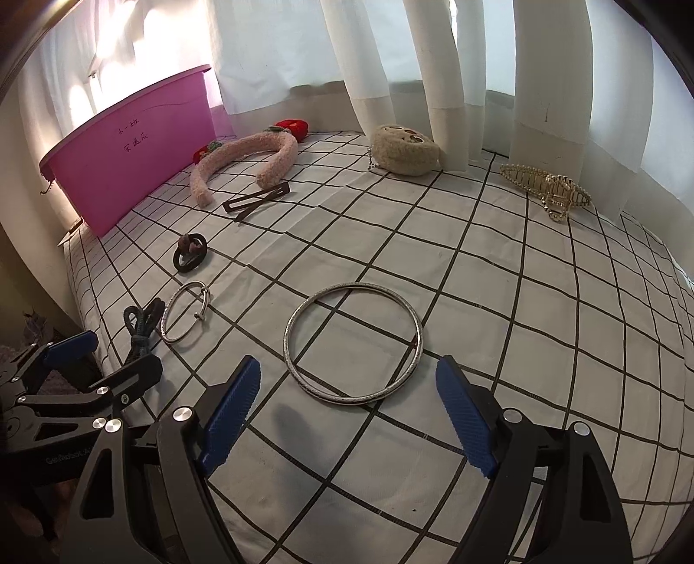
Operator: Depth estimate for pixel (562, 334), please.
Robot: 11.8 cm
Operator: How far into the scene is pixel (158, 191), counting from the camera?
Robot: 33.9 cm
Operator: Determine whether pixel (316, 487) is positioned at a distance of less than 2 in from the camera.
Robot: no
